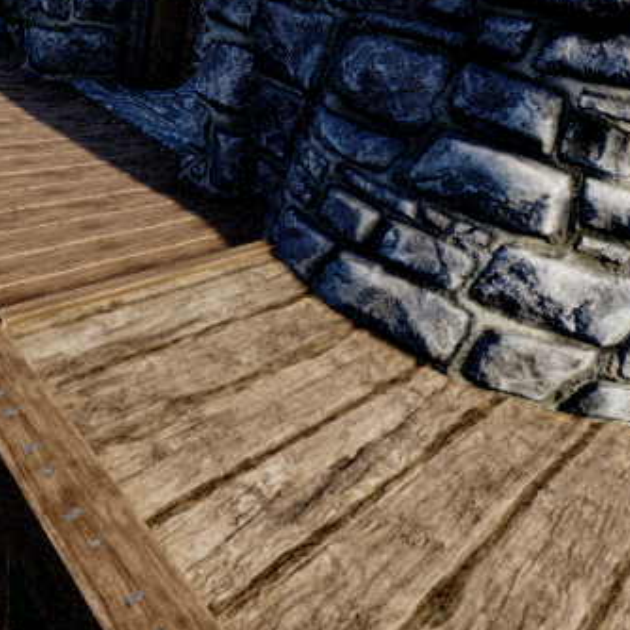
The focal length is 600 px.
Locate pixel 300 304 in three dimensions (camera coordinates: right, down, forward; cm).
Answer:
(-11, -8, 382)

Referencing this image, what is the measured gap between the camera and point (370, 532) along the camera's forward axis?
2.59 metres

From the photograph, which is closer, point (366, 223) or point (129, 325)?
point (129, 325)

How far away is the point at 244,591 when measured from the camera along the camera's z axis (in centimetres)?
226

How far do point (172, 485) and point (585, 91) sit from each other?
8.75 ft

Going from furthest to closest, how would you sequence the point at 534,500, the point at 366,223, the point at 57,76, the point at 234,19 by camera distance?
the point at 57,76, the point at 234,19, the point at 366,223, the point at 534,500

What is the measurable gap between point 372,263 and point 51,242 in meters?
2.18

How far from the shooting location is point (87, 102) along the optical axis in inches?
257

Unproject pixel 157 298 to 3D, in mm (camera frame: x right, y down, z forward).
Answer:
(-935, -103, 3480)

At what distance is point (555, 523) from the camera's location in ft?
9.58

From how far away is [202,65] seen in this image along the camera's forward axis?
15.8 ft

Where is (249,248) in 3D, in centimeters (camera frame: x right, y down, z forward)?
(-47, -48, 416)

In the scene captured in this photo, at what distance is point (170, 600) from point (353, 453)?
42.9 inches

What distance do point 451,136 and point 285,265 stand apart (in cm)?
138

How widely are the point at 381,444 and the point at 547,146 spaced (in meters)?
1.73

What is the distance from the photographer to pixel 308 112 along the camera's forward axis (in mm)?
4482

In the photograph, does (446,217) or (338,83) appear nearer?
(446,217)

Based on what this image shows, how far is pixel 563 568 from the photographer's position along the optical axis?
108 inches

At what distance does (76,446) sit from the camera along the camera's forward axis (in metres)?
2.46

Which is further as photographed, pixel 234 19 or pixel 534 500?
pixel 234 19

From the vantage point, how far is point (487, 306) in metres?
3.47

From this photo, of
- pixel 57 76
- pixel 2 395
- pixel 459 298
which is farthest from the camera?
pixel 57 76

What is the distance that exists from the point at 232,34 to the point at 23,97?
314cm
